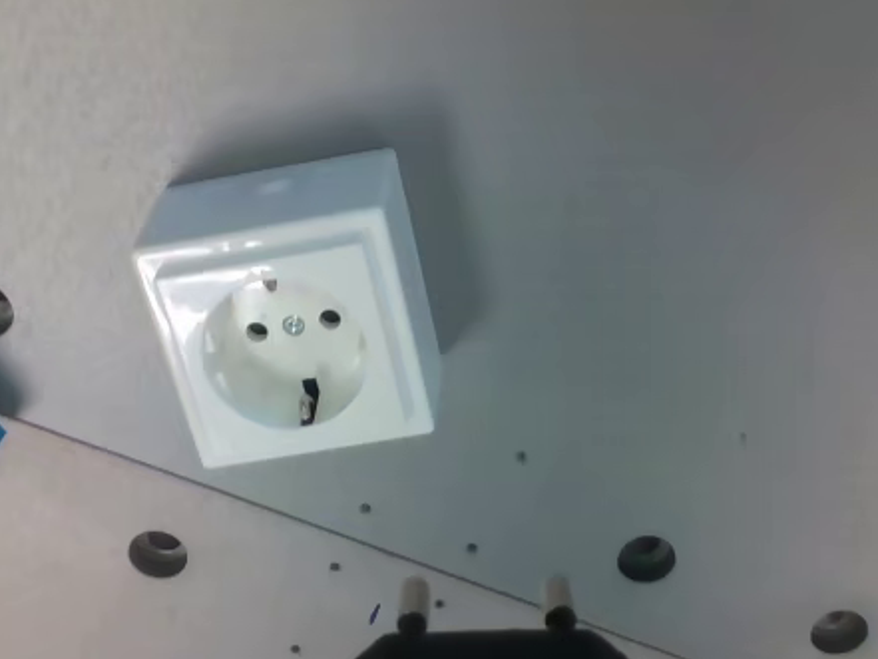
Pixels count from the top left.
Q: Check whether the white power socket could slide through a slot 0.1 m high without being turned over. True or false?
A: true
